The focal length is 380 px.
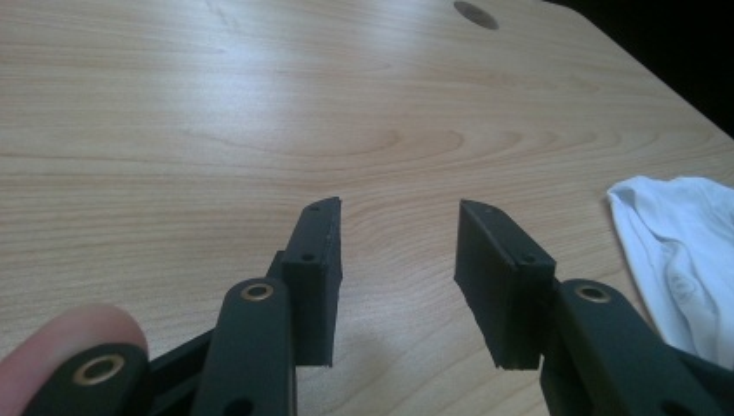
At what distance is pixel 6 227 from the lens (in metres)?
0.10

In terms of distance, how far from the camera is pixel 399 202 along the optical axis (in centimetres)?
16.0

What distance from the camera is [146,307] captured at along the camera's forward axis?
10.2cm

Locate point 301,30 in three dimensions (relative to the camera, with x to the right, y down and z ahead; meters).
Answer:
(-0.038, -0.104, 0.221)

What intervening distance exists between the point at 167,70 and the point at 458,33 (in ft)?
0.75

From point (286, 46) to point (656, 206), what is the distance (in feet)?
0.77

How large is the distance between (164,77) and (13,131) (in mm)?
56

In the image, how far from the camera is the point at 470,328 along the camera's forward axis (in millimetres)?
134

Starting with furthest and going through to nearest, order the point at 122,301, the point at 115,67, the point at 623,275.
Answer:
the point at 623,275, the point at 115,67, the point at 122,301

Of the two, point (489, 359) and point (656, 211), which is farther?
point (656, 211)

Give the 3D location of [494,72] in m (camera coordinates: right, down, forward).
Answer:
(0.096, -0.101, 0.282)

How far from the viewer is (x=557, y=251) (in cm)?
17.8

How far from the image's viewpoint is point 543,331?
7.3 cm

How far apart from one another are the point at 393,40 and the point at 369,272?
7.21 inches

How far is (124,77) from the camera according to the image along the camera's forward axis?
15.0 centimetres

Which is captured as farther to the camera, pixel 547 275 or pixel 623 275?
pixel 623 275

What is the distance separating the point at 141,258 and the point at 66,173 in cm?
3.9

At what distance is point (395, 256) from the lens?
14.2 cm

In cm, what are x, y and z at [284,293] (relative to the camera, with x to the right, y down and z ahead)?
(-1.5, 1.5, 6.8)

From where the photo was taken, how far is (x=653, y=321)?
0.567 feet

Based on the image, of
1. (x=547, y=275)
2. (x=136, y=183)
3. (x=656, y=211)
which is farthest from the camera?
(x=656, y=211)

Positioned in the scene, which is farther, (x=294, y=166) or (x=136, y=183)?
(x=294, y=166)

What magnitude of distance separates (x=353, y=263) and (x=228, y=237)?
4.3 cm
